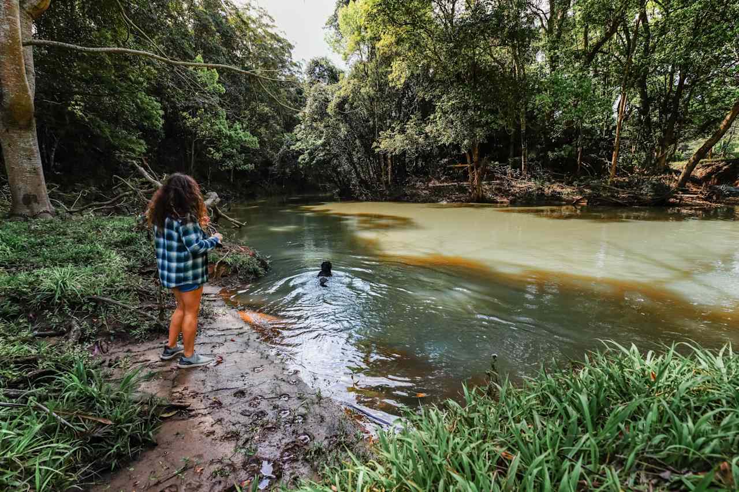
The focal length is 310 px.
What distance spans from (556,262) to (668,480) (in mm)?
6414

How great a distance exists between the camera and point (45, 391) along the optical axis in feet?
6.43

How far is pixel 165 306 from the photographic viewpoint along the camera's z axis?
139 inches

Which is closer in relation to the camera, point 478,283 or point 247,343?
point 247,343

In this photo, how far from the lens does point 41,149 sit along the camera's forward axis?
1298 cm

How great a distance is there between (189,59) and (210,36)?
1.33 metres

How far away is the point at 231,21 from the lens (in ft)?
23.3

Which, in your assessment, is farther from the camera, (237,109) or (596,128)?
(237,109)

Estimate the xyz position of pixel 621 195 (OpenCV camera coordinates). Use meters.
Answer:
(12.04, -2.40, 14.97)

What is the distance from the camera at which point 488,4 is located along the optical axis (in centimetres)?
1370

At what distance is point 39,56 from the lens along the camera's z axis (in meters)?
8.62

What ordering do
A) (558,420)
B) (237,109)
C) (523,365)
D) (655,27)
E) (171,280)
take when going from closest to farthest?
(558,420) < (171,280) < (523,365) < (655,27) < (237,109)

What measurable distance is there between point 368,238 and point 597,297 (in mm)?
6676

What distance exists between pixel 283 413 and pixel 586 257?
7.34 meters

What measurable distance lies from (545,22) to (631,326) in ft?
66.8

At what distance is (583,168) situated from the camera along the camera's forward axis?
59.7 feet

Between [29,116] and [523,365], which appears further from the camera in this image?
[29,116]

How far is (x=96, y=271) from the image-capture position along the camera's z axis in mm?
3895

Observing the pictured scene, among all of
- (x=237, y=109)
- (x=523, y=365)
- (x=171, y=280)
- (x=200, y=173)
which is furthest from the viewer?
(x=200, y=173)

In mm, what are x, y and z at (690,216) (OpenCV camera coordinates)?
(12219, -1120, 11914)

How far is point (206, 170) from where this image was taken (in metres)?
25.8

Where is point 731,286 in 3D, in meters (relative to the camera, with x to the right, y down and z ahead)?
(5.79, 0.65, 5.01)

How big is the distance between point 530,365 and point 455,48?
1531 cm
